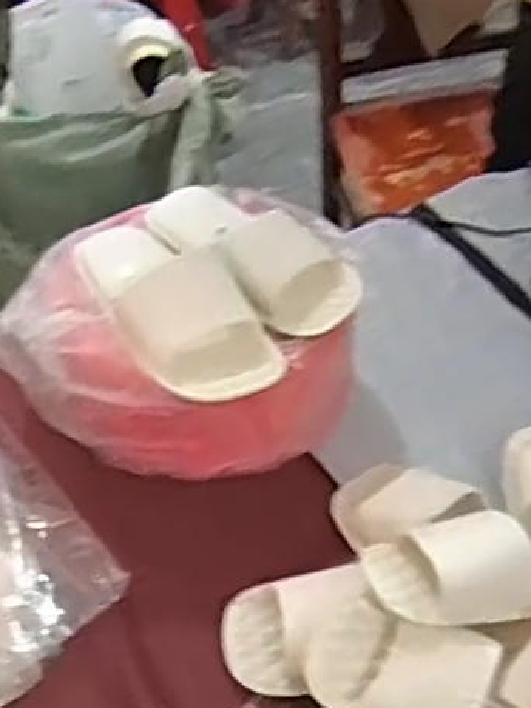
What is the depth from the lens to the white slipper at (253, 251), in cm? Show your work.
Edges: (179, 188), (342, 323)
Actual span across the view: about 19.1 cm
Apparent span = sqrt((342 - 179)^2 + (323 - 188)^2) = 212 px
Focal length: about 990 px
Distance = focal length * actual span / apparent span = 990 * 19.1 / 212 = 89.2 cm
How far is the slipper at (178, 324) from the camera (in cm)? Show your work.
Edges: (121, 226), (236, 399)
Actual span across the view: about 17.9 cm
Apparent span = sqrt((236 - 121)^2 + (399 - 226)^2) = 208 px
Distance = focal length * actual span / apparent span = 990 * 17.9 / 208 = 85.2 cm
